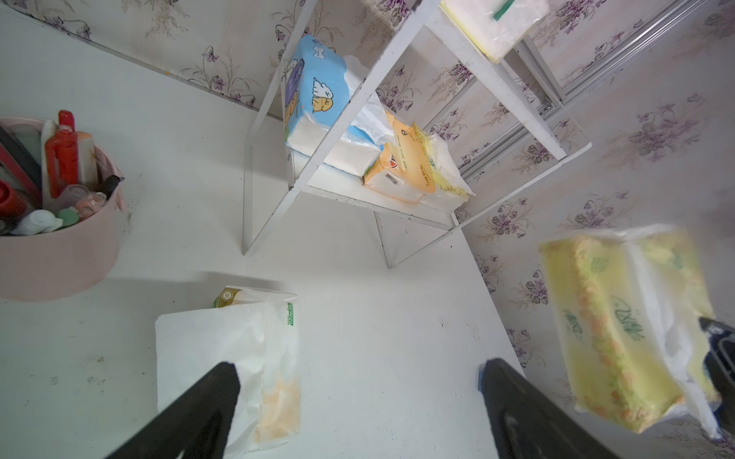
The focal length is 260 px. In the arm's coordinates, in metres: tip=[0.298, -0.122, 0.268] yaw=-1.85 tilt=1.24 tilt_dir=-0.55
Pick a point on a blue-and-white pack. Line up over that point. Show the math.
Blue-and-white pack: pixel (325, 77)
Going straight down, the gripper lands at: (204, 418)
Gap right in the picture ~ -0.023 m (measured in the arm's xy plane; from this camera angle, the point appears right of the landing spot)
Gap up in the picture ~ 0.262 m
Picture right, in the arm's axes = (cos(yaw), sin(yaw)) = (cos(-1.85), sin(-1.85)) = (-0.276, -0.961)
Picture up, in the arm's axes = (-sin(yaw), cos(yaw)) = (0.961, -0.276)
Move = gap right * picture right + gap up * picture up = -0.023 * (-0.276, -0.961) + 0.262 * (0.961, -0.276) = (0.258, -0.050) m
New position = tip + move = (0.298, -0.122) + (0.258, -0.050) = (0.556, -0.172) m
Length of the move = sqrt(0.258**2 + (-0.050)**2) = 0.263 m
Lined up to begin with (within 0.02 m)? 0.263 >= 0.02, so no
